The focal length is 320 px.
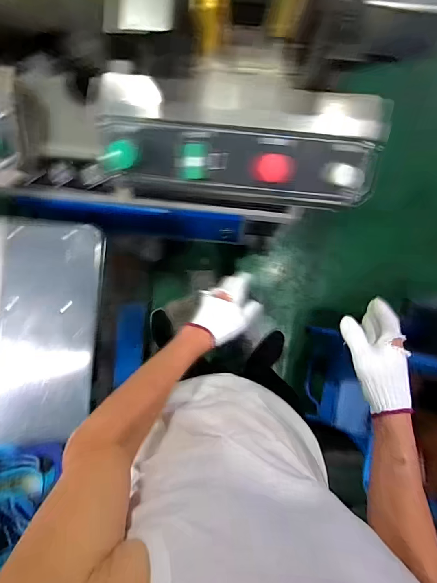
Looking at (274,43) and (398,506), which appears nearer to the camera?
(398,506)

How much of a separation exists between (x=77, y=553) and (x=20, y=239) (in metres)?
0.735

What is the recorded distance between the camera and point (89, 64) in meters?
0.671

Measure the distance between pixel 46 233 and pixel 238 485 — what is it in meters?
0.700

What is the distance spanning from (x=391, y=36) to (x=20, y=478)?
3.423 ft

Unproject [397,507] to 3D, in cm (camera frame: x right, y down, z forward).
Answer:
(22.5, 27.1, 40.7)

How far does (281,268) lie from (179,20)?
106.4 centimetres

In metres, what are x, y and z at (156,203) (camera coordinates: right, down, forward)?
(-0.166, -0.234, 0.867)

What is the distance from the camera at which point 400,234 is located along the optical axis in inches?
63.83

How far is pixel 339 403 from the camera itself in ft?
3.983

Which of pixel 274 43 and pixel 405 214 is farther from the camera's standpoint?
pixel 405 214

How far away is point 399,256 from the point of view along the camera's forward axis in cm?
155.2

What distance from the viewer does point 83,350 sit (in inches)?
30.13

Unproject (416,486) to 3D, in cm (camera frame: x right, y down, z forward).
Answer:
(25.1, 24.7, 41.2)

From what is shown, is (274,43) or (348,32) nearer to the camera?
(348,32)

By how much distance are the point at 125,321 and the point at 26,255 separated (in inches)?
15.02

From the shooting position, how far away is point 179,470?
0.352m

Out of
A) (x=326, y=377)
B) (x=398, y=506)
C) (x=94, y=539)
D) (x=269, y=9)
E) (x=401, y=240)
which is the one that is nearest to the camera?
(x=94, y=539)

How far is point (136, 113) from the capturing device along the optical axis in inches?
20.20

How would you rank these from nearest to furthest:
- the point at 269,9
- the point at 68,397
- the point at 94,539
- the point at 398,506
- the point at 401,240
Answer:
1. the point at 94,539
2. the point at 398,506
3. the point at 269,9
4. the point at 68,397
5. the point at 401,240

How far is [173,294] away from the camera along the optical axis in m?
1.384

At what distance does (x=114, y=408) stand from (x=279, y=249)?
113.6 centimetres

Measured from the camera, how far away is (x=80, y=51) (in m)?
0.650
